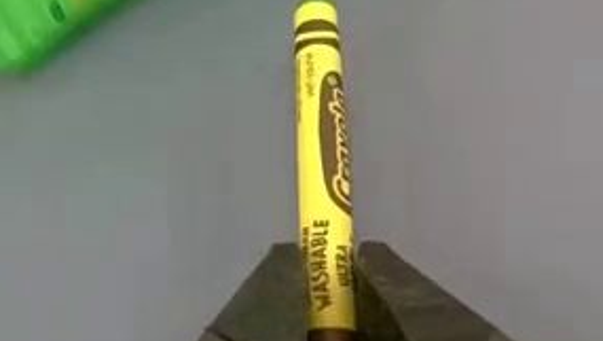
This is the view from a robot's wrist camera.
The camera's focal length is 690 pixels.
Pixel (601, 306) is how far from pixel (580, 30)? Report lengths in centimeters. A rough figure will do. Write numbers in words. Six centimetres
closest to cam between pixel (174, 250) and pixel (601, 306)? Pixel (601, 306)
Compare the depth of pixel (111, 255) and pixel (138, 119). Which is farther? Pixel (138, 119)
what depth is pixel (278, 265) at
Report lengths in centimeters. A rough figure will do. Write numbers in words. Ten centimetres
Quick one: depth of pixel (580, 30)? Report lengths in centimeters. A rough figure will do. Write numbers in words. Fourteen centimetres
